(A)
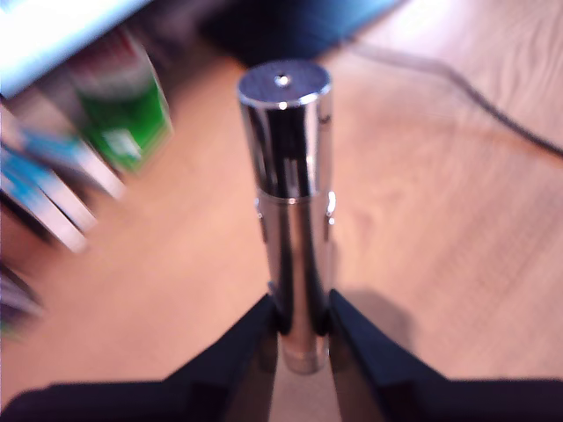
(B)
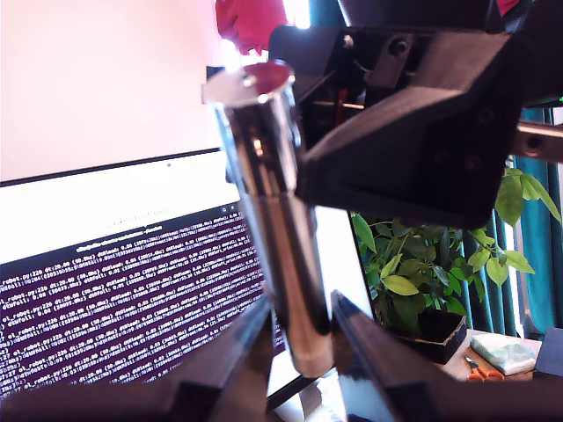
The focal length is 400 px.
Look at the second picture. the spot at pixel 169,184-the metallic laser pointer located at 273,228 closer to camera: the metallic laser pointer located at 273,228
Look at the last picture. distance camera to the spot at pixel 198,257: 0.45m
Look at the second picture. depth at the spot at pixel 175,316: 0.43m
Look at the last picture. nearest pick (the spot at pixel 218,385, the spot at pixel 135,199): the spot at pixel 218,385
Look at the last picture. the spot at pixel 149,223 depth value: 0.42m
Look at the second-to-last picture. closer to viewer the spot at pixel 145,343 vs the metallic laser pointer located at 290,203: the metallic laser pointer located at 290,203
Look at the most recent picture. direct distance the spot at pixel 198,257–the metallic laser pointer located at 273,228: 0.38m
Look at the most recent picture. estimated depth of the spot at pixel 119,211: 0.41m
